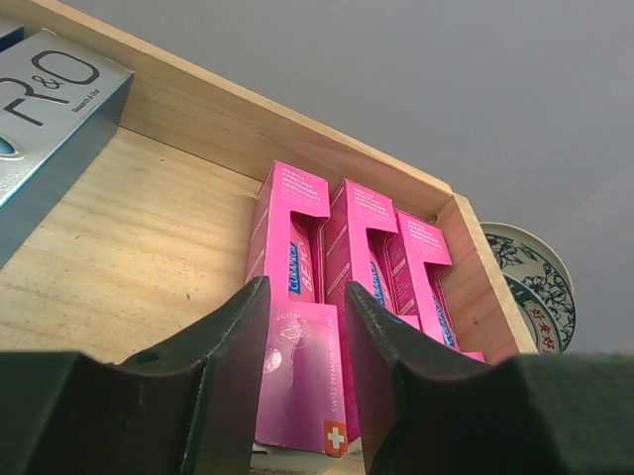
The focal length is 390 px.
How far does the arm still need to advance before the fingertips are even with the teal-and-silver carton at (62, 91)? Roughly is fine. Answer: 8 cm along the approach axis.
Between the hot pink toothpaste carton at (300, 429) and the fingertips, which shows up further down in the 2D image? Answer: The hot pink toothpaste carton at (300, 429) is further down in the 2D image.
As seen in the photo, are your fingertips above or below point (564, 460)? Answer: In the photo, the fingertips are above point (564, 460).
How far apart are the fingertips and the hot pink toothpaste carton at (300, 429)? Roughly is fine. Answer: 5 cm.
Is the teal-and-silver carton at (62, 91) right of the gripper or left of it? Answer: I'm going with left.
